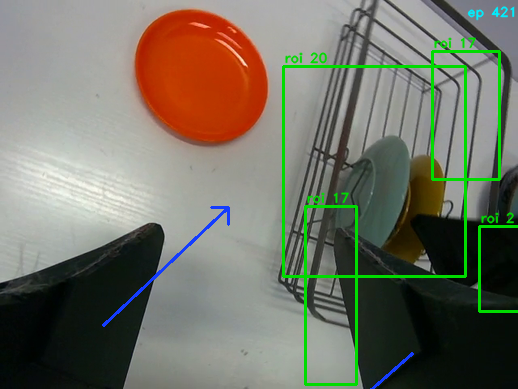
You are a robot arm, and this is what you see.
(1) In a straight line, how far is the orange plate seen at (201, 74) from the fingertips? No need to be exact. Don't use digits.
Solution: twenty-seven centimetres
